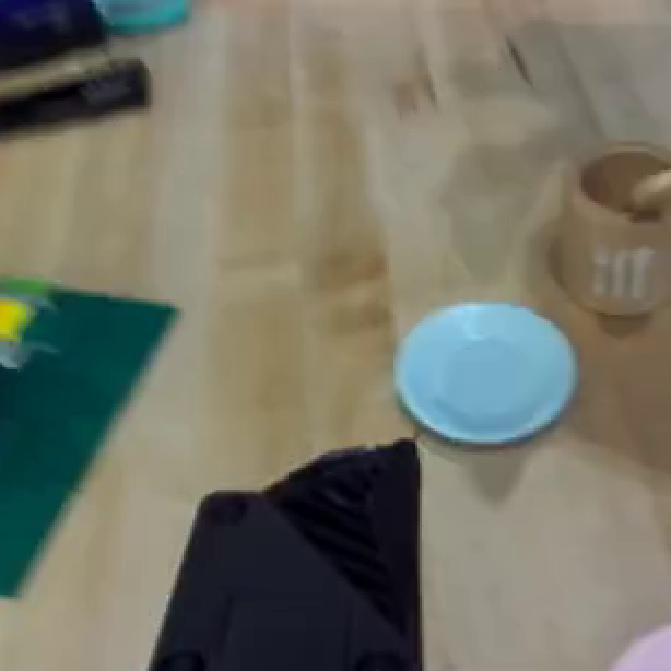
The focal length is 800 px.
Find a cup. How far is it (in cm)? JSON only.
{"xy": [634, 186], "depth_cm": 37.2}
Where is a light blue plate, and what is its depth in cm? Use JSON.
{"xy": [484, 363], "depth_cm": 36.6}
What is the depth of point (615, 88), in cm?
49.2
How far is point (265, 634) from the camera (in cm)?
11.0
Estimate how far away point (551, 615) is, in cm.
29.7
